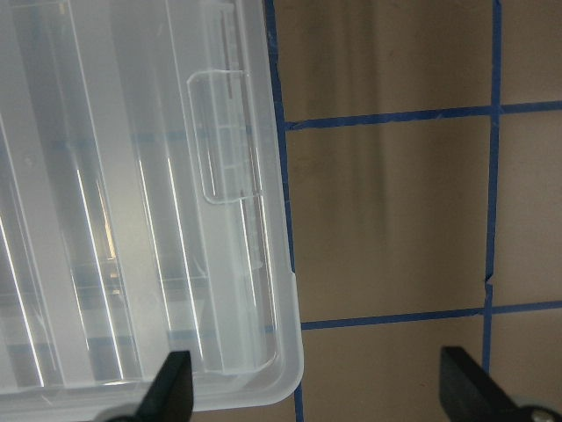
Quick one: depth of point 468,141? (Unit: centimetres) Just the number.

45.6

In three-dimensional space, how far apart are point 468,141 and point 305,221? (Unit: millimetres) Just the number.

202

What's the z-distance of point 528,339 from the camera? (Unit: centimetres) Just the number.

51.1

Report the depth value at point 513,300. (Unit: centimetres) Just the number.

49.9

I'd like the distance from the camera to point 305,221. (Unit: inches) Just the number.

18.5

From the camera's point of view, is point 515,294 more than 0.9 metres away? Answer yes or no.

no

